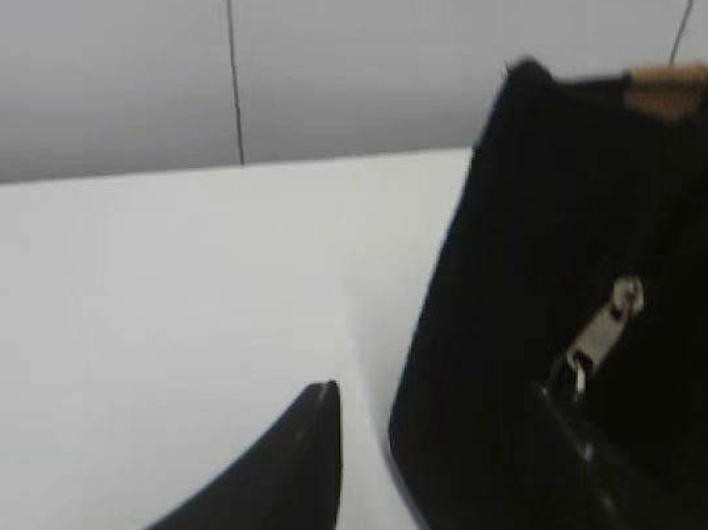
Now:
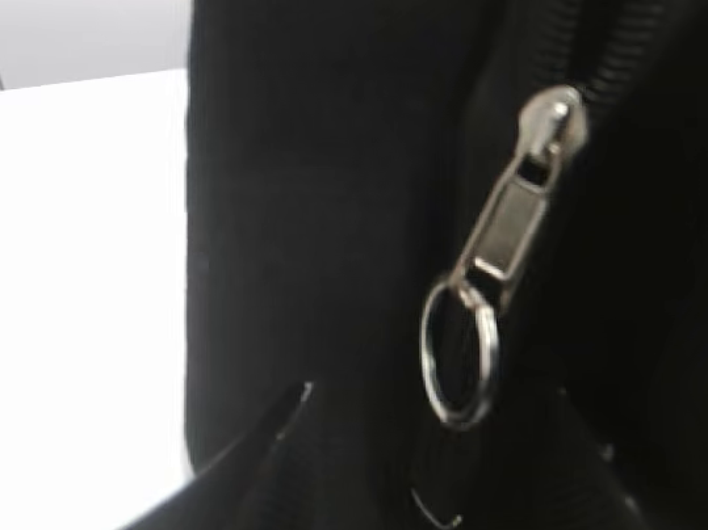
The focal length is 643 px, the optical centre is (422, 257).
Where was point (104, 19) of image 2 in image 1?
[340, 128]
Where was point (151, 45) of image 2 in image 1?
[369, 147]
